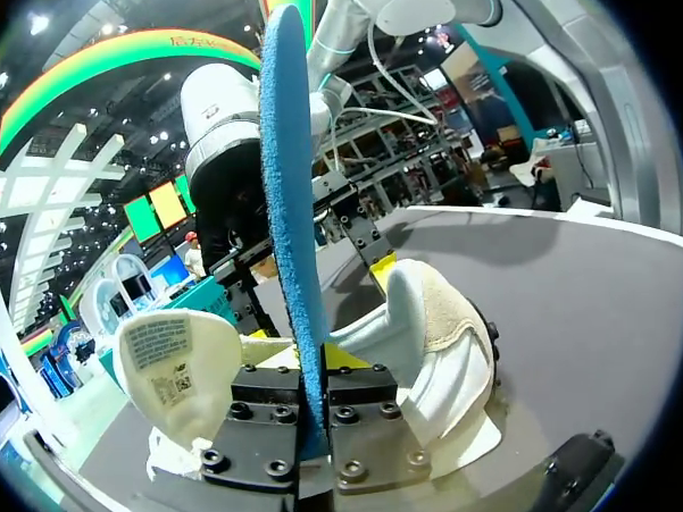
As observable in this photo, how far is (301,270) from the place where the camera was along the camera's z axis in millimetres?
77

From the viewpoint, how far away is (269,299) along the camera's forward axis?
2.117ft

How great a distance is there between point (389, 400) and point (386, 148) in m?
2.43

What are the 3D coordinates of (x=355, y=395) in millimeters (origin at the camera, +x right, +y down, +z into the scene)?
(5, 47, 72)

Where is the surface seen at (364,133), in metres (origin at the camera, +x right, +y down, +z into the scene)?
(0.233, -1.177, 2.098)

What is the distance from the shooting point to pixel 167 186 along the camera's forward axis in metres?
5.90

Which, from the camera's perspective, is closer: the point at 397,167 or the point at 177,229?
the point at 397,167

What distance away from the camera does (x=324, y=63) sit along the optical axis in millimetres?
422

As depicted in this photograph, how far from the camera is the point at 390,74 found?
76.92 inches

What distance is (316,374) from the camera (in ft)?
0.26

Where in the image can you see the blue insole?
[285, 190]

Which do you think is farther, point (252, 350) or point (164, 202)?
point (164, 202)

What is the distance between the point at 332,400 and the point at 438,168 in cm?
277.8

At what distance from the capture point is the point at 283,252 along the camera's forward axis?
0.250 ft

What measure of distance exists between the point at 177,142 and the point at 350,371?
7.69 m

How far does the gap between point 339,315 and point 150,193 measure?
7937mm

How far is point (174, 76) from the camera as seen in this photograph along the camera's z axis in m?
2.96

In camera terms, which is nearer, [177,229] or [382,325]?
[382,325]
